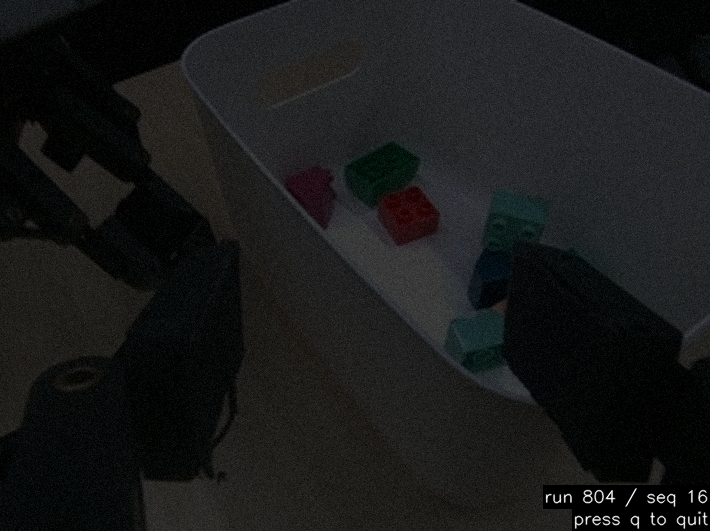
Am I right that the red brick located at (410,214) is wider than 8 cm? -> No.
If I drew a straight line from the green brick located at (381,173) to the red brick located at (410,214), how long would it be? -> The Euclidean distance from the green brick located at (381,173) to the red brick located at (410,214) measures 4.4 cm.
